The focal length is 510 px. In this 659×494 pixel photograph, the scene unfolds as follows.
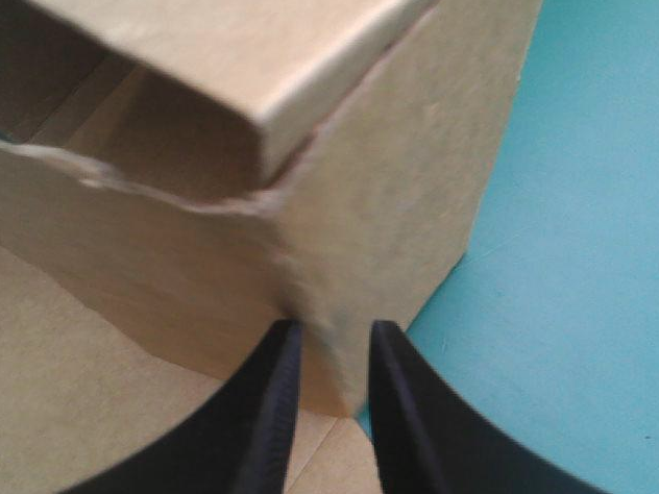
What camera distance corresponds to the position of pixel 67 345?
11.66 inches

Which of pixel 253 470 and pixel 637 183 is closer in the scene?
pixel 253 470

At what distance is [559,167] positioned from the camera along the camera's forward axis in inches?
10.96

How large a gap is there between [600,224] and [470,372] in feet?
0.331

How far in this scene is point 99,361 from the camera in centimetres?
28.9

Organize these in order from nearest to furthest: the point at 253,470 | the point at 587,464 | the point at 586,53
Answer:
the point at 253,470 < the point at 587,464 < the point at 586,53

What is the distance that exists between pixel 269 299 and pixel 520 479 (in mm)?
69

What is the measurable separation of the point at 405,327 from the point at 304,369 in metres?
0.088

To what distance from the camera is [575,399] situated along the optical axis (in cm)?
23.9

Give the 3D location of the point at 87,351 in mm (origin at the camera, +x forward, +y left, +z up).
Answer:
(293, 135, -58)

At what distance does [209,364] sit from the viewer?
0.242m

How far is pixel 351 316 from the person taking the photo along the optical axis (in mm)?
147

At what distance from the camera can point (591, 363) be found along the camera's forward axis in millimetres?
243

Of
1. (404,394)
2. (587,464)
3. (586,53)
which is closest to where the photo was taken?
(404,394)

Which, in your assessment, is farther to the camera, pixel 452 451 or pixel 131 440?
pixel 131 440

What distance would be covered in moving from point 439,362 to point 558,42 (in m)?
0.204

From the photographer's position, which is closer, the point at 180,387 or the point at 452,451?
the point at 452,451

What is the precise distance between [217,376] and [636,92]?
0.899 ft

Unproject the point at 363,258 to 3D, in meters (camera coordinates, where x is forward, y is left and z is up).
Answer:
(0.130, -0.009, -0.003)

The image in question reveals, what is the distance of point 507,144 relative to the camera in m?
0.289

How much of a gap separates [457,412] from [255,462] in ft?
0.109

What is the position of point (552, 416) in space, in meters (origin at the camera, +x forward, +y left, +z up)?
(0.238, -0.100, -0.076)

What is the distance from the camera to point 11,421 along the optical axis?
28.6cm
